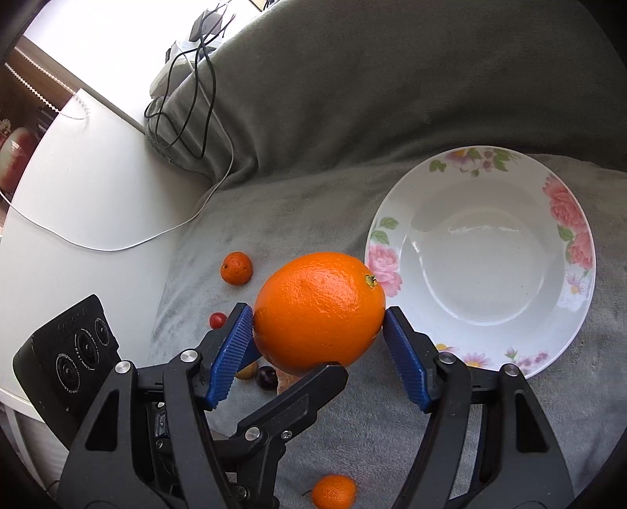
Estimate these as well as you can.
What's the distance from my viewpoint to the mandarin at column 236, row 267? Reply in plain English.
The depth is 27.0 cm.
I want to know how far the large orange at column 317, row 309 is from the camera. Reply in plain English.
The large orange at column 317, row 309 sits about 9.8 cm away.
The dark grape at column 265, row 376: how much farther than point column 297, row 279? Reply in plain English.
Around 9.3 cm, I think.
